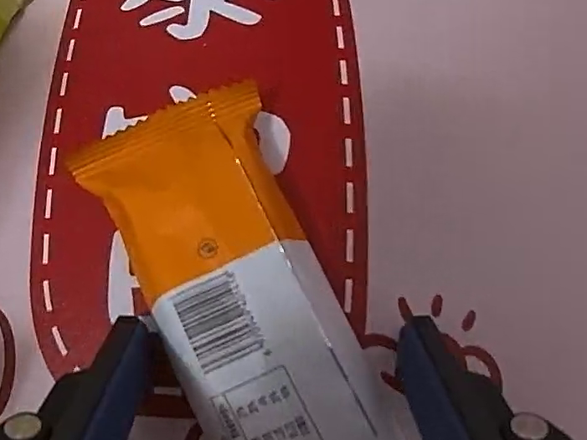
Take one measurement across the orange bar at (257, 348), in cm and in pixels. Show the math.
Actual size ≈ 3.9 cm
Opposite edges: (181, 384), (342, 310)
Apparent size = √((342 - 181)² + (384 - 310)²) = 177 px
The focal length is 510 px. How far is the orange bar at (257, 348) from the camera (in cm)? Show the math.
Distance from the camera = focal length · actual size / apparent size = 510 · 3.9 / 177 = 11.2 cm
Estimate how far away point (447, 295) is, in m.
0.127
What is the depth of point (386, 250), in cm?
13.1
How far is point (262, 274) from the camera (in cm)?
10.9
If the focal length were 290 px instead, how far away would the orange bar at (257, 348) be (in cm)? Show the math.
Distance from the camera = focal length · actual size / apparent size = 290 · 3.9 / 177 = 6.4 cm
